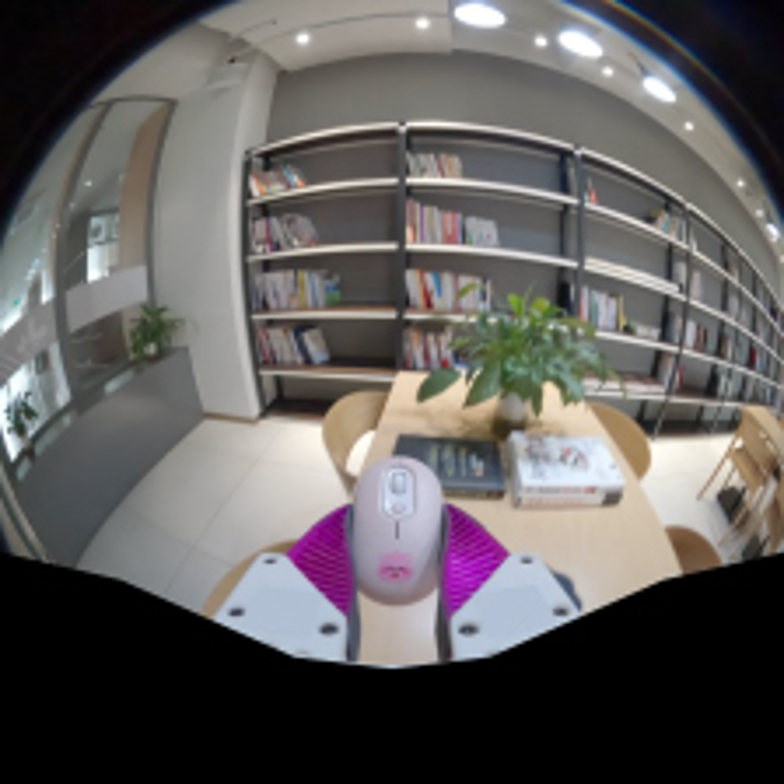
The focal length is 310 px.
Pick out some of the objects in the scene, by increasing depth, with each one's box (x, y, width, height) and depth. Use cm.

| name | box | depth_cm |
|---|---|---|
| wooden chair | [203, 539, 95, 77] | 37.2 |
| white book | [508, 430, 118, 78] | 57.4 |
| black book | [396, 434, 108, 63] | 63.2 |
| green potted plant | [416, 294, 207, 144] | 65.3 |
| wooden chair | [588, 402, 63, 78] | 79.3 |
| wooden chair | [322, 392, 66, 102] | 100.8 |
| green potted plant | [130, 304, 52, 56] | 176.3 |
| white book | [301, 329, 28, 35] | 220.2 |

